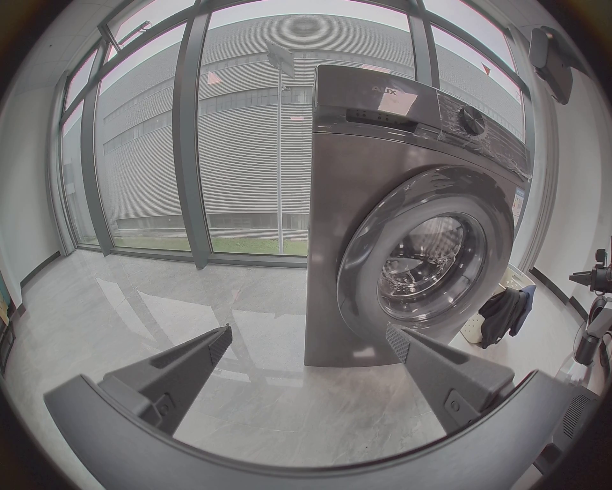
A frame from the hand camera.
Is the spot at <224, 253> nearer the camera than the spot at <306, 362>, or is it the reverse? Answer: The spot at <306, 362>
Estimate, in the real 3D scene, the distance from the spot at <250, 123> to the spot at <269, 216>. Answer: 59.5 cm
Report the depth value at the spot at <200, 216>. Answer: 104.2 cm
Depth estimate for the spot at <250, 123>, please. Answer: 82.3 cm
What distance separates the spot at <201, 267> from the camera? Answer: 110.6 cm
